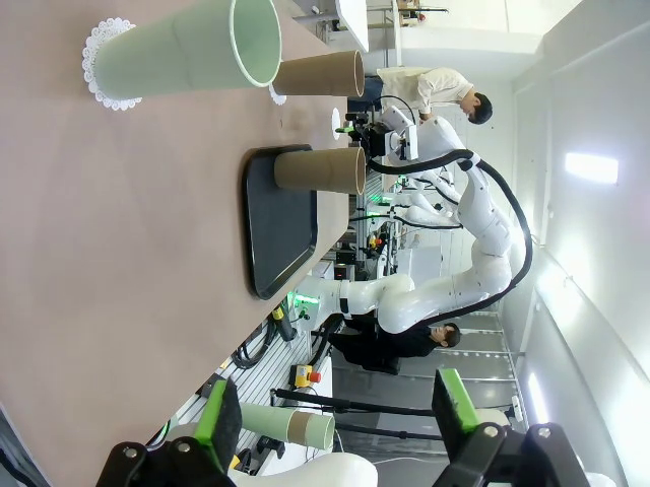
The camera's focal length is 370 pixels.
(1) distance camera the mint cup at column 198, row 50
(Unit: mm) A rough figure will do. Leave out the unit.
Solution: 222
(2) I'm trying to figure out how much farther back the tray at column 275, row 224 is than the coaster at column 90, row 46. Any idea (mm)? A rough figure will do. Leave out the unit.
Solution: 436
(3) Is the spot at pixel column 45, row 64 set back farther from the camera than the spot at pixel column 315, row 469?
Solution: no
